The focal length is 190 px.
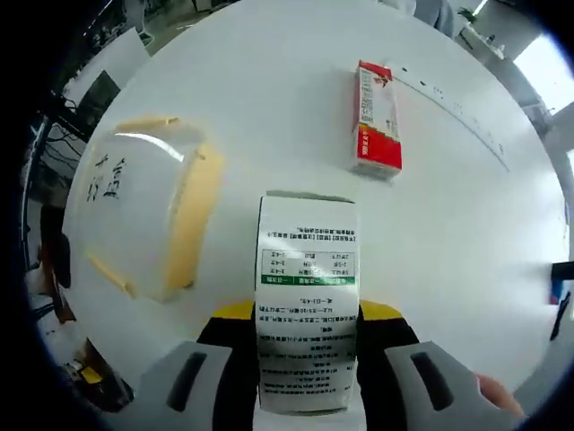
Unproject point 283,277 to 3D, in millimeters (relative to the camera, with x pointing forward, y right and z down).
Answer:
(87, -11, 27)

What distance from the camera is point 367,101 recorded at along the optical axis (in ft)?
0.47

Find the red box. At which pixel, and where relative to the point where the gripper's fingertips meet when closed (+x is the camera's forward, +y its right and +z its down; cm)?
(377,117), offset (1.1, 4.8, -14.3)

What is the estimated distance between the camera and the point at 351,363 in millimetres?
78

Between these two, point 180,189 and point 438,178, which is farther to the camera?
point 438,178

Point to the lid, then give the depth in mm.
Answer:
(148, 207), 123 mm

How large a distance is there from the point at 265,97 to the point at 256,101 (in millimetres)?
11

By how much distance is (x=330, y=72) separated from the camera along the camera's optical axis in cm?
17.4

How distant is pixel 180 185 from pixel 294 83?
152 mm

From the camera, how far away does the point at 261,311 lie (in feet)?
0.27

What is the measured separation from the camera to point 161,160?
12.9 cm

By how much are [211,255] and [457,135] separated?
1.042ft

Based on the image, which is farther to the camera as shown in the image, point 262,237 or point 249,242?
point 249,242

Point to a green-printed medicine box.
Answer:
[306,315]

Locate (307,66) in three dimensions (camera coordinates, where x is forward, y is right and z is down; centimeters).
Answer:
(17.3, -0.1, -18.1)

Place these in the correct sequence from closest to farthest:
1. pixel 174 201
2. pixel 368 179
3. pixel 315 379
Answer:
pixel 315 379 → pixel 174 201 → pixel 368 179

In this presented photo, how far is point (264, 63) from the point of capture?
0.17 meters

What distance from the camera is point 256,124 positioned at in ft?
0.51

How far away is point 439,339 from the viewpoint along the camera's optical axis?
0.14 metres

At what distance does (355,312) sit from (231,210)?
0.375 feet
